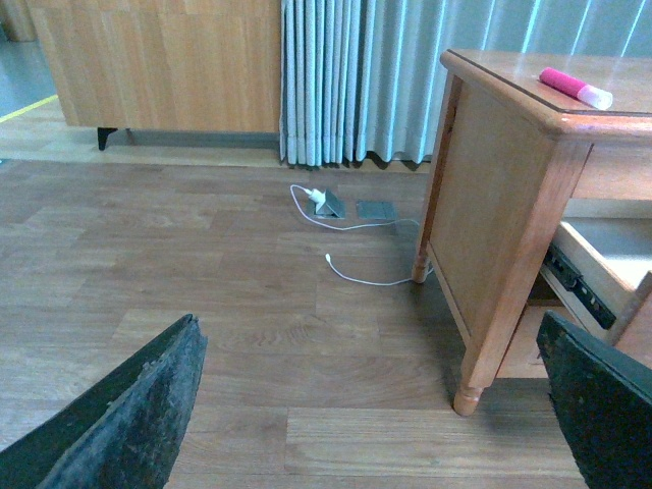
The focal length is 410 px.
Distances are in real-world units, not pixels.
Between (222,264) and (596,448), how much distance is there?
3.289ft

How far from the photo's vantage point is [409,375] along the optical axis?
2.509 feet

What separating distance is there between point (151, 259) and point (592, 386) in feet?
3.54

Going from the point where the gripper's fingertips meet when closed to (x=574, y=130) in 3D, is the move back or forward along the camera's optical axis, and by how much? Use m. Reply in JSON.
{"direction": "forward", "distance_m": 0.278}

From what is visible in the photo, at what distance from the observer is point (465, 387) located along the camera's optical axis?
0.65 meters

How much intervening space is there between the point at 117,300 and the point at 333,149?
939 mm

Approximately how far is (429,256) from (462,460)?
427 millimetres

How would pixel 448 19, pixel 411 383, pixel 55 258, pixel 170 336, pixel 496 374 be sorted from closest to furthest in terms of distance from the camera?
1. pixel 170 336
2. pixel 496 374
3. pixel 411 383
4. pixel 55 258
5. pixel 448 19

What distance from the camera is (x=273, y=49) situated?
4.621ft

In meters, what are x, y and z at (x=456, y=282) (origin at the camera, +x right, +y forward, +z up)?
(0.234, 0.722, -0.058)

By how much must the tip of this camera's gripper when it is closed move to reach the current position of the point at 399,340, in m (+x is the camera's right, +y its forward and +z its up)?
(0.143, 0.737, -0.169)

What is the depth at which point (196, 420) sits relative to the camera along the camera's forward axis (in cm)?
67.0

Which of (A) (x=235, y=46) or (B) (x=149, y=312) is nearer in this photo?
(B) (x=149, y=312)

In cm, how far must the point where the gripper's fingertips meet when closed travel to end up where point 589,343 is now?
4.9

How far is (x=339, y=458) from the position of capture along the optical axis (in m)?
0.62

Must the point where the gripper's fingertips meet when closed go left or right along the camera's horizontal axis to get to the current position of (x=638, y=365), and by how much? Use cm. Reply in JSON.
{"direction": "right", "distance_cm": 5.0}

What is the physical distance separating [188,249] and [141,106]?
79.0cm

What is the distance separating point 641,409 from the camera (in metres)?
0.07

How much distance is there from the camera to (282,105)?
1.41 metres

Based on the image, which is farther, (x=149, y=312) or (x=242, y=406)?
(x=149, y=312)

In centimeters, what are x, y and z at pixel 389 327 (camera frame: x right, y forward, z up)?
(13.8, 87.3, -16.6)

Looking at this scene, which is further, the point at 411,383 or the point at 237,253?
the point at 237,253

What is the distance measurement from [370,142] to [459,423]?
1.14 m

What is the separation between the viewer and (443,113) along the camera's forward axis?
757mm

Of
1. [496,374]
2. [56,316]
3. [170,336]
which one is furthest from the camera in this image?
[56,316]

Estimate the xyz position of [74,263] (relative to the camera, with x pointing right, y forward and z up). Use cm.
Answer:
(-62.7, 100.9, -3.4)

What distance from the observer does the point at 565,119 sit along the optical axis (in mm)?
380
